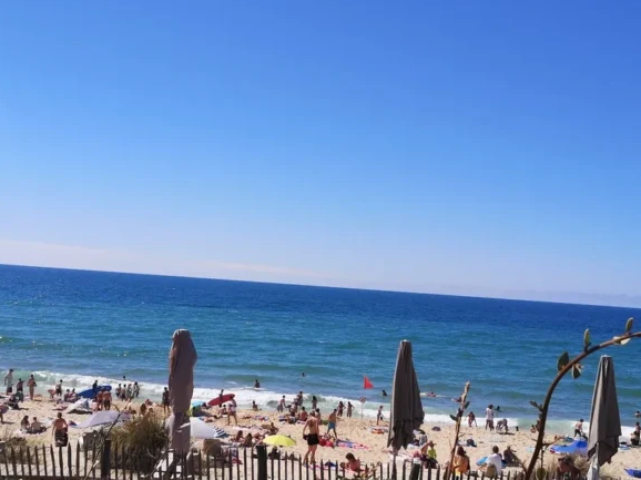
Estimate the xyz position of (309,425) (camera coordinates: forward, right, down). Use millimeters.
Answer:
(21528, -309, 5407)

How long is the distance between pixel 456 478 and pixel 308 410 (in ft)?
72.2

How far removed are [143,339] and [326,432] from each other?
37221 mm

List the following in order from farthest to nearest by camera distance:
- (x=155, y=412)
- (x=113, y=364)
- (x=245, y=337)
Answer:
(x=245, y=337) > (x=113, y=364) > (x=155, y=412)

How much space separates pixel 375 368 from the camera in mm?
50069

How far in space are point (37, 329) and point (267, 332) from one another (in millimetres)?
20856

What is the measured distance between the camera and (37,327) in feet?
206

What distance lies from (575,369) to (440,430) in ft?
86.7

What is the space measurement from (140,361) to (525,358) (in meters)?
31.8

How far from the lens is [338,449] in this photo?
71.6 feet

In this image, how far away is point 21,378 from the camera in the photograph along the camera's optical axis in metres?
36.8

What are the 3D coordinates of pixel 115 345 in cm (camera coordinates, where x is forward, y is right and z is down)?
(5492, -1520, 786)

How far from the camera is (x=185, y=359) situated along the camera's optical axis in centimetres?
1290

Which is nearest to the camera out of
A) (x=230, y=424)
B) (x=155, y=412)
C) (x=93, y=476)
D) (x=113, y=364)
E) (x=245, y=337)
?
(x=93, y=476)

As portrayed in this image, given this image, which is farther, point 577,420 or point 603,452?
point 577,420

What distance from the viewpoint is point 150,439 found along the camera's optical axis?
14.8 meters

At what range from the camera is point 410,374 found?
40.9ft

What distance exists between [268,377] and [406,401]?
105 feet

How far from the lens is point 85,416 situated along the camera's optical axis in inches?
945

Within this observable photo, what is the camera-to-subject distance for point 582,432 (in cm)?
2580

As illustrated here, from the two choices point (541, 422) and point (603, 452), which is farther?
point (603, 452)

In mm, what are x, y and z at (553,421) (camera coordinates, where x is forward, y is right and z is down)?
(31737, 9894, 7753)

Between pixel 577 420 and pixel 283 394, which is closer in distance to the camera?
pixel 577 420
